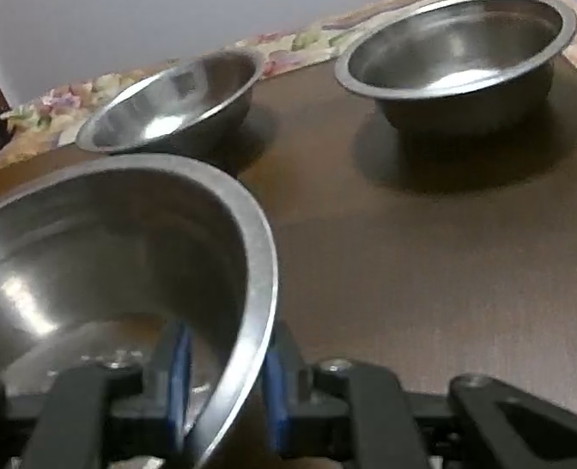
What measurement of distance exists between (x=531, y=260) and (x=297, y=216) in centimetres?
11.8

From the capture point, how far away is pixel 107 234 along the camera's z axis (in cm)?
21.1

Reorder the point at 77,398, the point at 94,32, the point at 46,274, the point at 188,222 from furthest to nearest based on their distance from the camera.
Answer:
the point at 94,32, the point at 46,274, the point at 188,222, the point at 77,398

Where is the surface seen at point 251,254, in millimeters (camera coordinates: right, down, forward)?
(-9, 5, 151)

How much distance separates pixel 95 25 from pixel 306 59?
1.268 meters

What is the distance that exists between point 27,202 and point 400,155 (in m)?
0.187

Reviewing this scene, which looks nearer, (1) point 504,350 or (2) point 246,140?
(1) point 504,350

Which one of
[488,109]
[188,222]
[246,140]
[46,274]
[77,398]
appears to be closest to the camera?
[77,398]

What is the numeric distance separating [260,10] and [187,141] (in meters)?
1.941

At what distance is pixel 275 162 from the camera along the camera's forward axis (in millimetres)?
359

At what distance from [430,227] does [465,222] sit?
1.5cm

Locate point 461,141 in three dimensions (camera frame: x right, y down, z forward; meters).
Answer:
(0.087, -0.045, 0.309)

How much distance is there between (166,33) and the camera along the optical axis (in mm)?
2233

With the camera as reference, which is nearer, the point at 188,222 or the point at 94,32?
the point at 188,222

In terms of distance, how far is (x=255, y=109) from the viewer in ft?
1.429

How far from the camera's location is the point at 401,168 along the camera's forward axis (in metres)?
0.309

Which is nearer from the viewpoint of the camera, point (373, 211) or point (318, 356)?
point (318, 356)

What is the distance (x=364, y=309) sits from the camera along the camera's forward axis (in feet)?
0.773

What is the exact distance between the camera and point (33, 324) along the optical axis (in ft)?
0.703

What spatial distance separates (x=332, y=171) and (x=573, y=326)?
0.166 meters

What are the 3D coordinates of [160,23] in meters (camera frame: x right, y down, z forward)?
(-0.461, -0.771, 2.211)

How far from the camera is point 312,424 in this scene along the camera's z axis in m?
0.097

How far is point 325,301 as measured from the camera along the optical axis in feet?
0.808
